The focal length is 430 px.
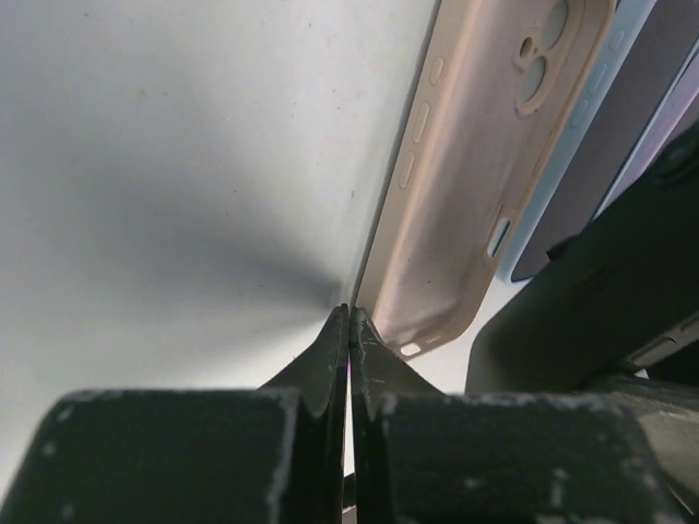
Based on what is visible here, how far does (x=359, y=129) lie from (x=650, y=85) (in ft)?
0.54

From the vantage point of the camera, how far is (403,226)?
5.46 inches

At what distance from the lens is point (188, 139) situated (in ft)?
0.29

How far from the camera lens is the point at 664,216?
114 mm

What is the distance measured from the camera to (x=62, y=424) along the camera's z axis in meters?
0.03

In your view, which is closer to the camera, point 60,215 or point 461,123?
point 60,215

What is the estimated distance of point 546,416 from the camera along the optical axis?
0.03 m

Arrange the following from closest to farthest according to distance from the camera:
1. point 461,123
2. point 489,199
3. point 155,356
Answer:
point 155,356, point 461,123, point 489,199

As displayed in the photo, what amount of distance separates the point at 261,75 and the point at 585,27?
12.5 cm

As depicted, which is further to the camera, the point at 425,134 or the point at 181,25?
the point at 425,134

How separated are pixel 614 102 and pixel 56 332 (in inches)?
8.53

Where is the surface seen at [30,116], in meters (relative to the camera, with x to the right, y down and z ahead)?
(-0.054, -0.025, 0.070)

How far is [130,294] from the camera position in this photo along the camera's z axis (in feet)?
0.33

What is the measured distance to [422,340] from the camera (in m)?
0.19

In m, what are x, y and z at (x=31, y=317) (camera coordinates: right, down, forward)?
(-0.067, 0.011, 0.088)

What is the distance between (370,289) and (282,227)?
4.6 centimetres

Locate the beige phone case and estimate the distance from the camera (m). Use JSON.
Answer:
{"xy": [470, 164], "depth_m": 0.150}

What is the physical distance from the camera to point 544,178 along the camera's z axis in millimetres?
197
